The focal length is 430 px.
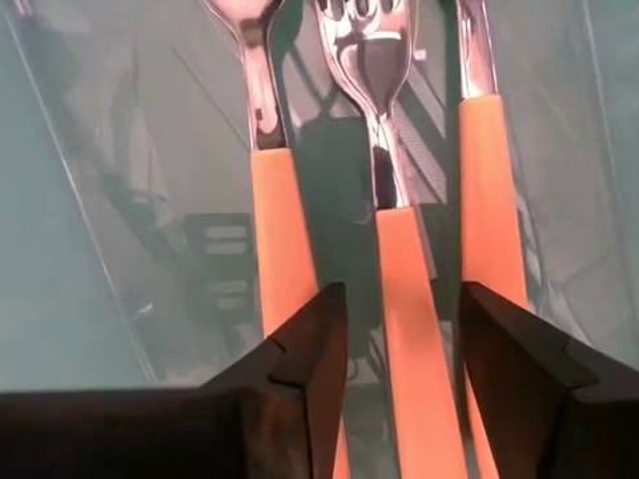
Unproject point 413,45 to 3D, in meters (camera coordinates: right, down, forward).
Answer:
(0.025, -0.051, 0.112)

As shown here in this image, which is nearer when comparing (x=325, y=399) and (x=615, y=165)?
(x=325, y=399)

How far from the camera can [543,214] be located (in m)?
0.120

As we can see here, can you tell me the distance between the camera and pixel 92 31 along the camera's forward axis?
0.387 ft

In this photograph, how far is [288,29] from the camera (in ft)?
0.368

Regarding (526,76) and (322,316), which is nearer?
(322,316)

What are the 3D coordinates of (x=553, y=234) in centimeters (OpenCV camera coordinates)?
(6.8, -0.1, 12.0)

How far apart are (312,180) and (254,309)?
41 millimetres

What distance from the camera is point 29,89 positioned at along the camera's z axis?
0.397ft

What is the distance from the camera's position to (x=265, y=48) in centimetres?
11.2

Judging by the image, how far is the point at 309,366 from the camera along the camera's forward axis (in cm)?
6.7

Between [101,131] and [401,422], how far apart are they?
11.2cm

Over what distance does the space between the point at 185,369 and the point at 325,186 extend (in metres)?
0.068

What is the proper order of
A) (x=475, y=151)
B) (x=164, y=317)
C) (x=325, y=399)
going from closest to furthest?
1. (x=325, y=399)
2. (x=475, y=151)
3. (x=164, y=317)

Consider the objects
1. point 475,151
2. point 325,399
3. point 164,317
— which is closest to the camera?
point 325,399

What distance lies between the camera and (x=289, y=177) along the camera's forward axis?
0.111m

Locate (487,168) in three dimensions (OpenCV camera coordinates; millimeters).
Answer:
(43, -18, 107)

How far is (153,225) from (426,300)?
0.078 meters

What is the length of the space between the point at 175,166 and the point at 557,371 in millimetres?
104

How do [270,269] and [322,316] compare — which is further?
[270,269]

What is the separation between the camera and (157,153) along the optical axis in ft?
0.400

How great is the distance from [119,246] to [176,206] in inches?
0.78

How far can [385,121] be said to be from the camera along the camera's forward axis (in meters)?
0.113
